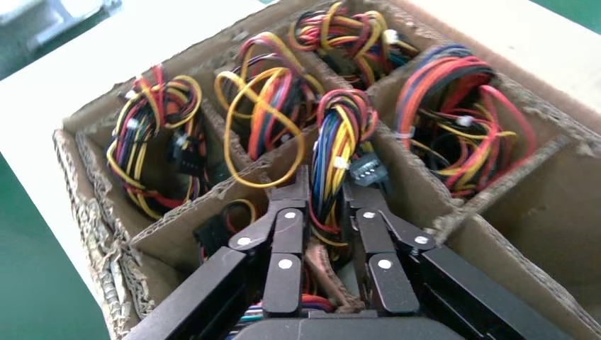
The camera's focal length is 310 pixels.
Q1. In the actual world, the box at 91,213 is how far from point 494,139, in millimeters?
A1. 231

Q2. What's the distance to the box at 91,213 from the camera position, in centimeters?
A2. 16.4

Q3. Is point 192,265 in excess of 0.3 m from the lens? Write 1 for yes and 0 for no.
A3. 0

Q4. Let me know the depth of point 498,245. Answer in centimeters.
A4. 15.6

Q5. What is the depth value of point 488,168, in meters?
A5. 0.187

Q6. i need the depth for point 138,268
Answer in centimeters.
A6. 15.8

